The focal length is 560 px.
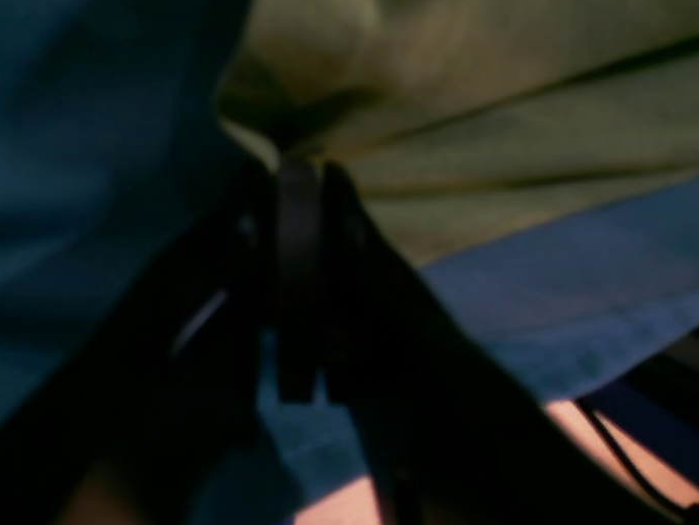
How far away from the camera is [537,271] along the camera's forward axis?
0.500ft

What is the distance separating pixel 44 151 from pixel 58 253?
2.0 centimetres

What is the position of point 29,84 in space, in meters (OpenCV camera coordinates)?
(-0.057, -0.032, 0.092)

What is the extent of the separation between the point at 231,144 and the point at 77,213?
3.3cm

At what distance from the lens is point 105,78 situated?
9.8 cm

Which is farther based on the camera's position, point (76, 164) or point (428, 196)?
point (428, 196)

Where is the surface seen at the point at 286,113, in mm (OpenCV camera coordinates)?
(-13, -30, 110)

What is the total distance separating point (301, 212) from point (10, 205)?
54 mm

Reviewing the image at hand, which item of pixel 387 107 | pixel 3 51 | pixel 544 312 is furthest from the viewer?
pixel 544 312

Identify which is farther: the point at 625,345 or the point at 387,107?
the point at 625,345

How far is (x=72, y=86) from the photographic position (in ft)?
0.31

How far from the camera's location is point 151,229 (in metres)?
0.11

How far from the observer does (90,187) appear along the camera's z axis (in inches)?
4.05

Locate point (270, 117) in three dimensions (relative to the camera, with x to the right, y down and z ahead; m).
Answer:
(-0.016, -0.029, 0.109)

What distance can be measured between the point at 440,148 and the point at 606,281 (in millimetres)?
68

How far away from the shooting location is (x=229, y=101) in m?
0.11

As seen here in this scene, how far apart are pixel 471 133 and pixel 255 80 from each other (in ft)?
0.17

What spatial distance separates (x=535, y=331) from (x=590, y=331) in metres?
0.02

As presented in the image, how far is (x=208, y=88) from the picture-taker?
105 mm

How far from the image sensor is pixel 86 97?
0.10m

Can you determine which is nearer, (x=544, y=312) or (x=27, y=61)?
(x=27, y=61)

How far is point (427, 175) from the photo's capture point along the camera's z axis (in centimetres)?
12.7

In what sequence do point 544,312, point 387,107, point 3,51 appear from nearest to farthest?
point 3,51 < point 387,107 < point 544,312
